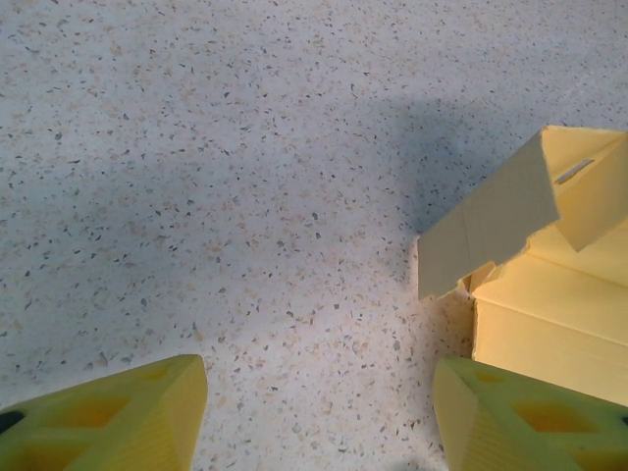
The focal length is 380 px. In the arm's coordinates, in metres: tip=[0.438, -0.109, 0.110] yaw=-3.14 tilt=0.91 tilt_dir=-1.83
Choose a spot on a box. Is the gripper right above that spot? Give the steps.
Box: at (549, 314)
Going straight down, the gripper lands at: (255, 384)
Offset right in the picture ≈ 0.181 m
Offset up in the picture ≈ 0.044 m
Picture right, in the arm's axes = (cos(yaw), sin(yaw)) = (cos(-3.14), sin(-3.14)) = (-1.000, -0.002)
Picture up, in the arm's axes = (-sin(yaw), cos(yaw)) = (0.002, -1.000)
Move = offset right * picture right + offset up * picture up = 0.181 * (-1.000, -0.002) + 0.044 * (0.002, -1.000) = (-0.181, -0.044) m
Goal = tip + move = (0.438, -0.109) + (-0.181, -0.044) = (0.257, -0.153) m
Distance to move = sqrt((-0.181)^2 + (-0.044)^2) = 0.186 m
Lined up (within 0.02 m)? 0.186 >= 0.02, so no
